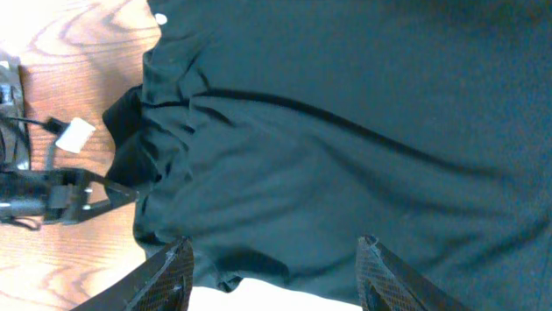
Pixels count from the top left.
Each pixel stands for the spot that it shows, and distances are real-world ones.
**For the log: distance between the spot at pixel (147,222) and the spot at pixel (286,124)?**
roughly 279 mm

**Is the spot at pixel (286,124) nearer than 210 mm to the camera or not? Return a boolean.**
false

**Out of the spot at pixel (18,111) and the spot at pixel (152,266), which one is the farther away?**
the spot at pixel (18,111)

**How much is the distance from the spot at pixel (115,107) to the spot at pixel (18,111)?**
roughly 247 mm

